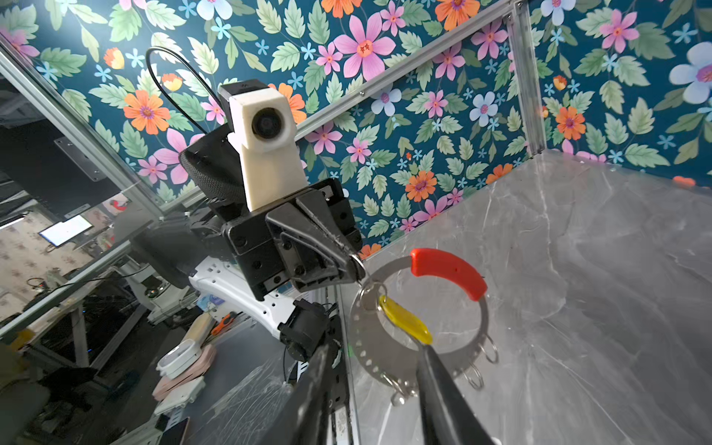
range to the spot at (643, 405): 28.9 cm
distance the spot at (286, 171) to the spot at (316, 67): 51.3 cm
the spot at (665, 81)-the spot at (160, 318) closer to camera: The spot at (665, 81)
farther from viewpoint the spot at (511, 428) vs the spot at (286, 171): The spot at (511, 428)
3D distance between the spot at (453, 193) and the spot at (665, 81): 48.6 cm
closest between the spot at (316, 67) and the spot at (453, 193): The spot at (316, 67)
